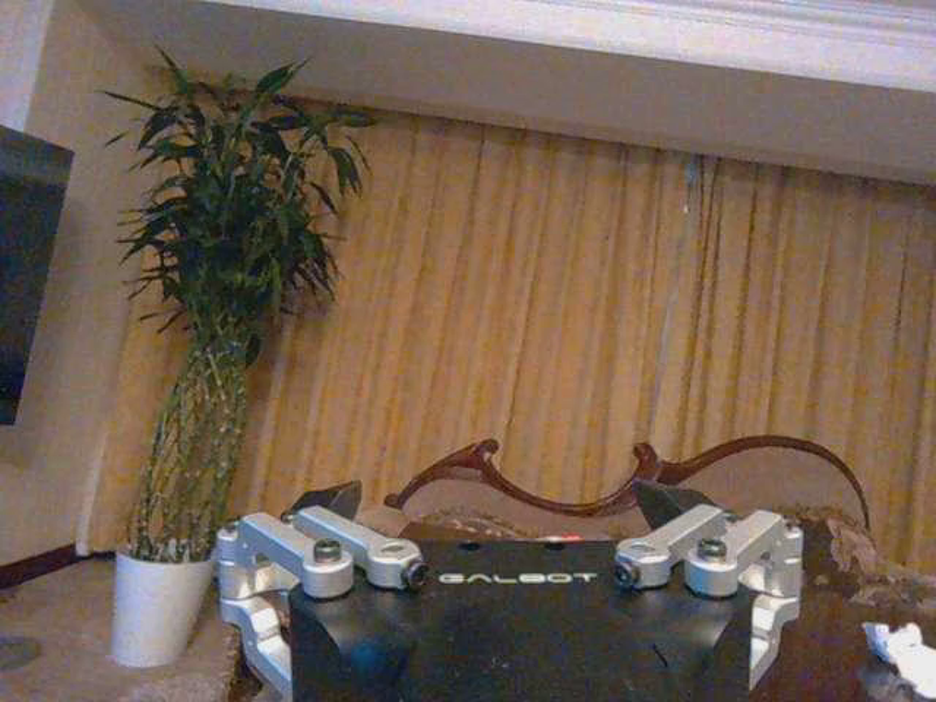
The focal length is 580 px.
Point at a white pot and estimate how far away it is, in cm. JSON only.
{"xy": [157, 595], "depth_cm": 185.5}
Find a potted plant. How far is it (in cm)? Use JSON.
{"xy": [228, 230], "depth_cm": 194.3}
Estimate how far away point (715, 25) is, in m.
1.91
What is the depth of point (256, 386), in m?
2.62
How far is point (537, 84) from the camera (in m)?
2.23
